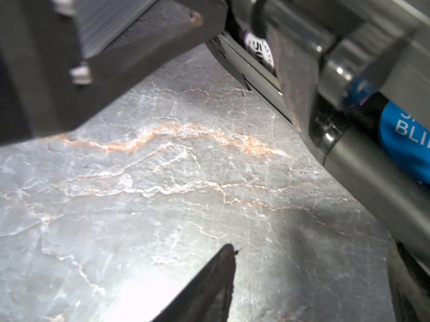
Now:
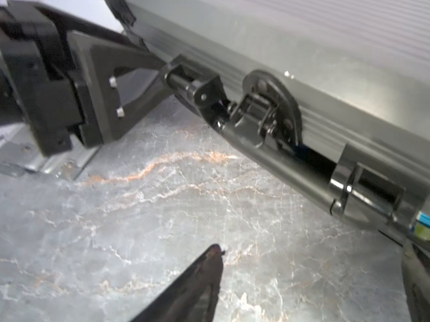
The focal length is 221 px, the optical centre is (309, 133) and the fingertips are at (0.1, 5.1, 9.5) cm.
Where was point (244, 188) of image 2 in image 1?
[296, 208]
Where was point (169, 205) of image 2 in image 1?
[174, 208]
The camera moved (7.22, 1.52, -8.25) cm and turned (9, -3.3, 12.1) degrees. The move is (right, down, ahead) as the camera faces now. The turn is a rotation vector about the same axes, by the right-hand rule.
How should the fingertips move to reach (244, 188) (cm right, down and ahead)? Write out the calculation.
Match in image 1: (296, 208)
Lens distortion: small
With the camera's turn undone = (296, 208) rotated by (-9, 3.3, -12.1) degrees = (329, 249)
Disparity in x = 329 - 244 = 85 px
Pixels from centre = 329 - 309 = 20 px
Depth = (focal length * move right - pixels from centre * move ahead) / disparity = (221 * 7.22 - 20 * (-8.25)) / 85 = (1595.62 - (-165)) / 85 = 1760.62 / 85 = 20.7 cm
Right of the camera ~ -6.1 cm
Down from the camera ~ 4.8 cm
Offset = (right, down, depth) - fingertips = (-6.1, 4.8, 20.7) - (0.1, 5.1, 9.5) = (-6.2, -0.3, 11.2) cm
Is that point where the fingertips would close? no
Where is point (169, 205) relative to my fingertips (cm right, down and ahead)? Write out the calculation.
Match in image 1: (174, 208)
Lens distortion: small
With the camera's turn undone = (174, 208) rotated by (-9, 3.3, -12.1) degrees = (204, 273)
Disparity in y = 273 - 205 = 68 px
Pixels from centre = 273 - 133 = 140 px
Depth = (focal length * move down - pixels from centre * move ahead) / disparity = (221 * 1.52 - 140 * (-8.25)) / 68 = (335.92 - (-1155)) / 68 = 1490.92 / 68 = 21.9 cm
Right of the camera ~ -13.9 cm
Down from the camera ~ 6.6 cm
Offset = (right, down, depth) - fingertips = (-13.9, 6.6, 21.9) - (0.1, 5.1, 9.5) = (-14.0, 1.5, 12.4) cm
Is that point where the fingertips would close? no
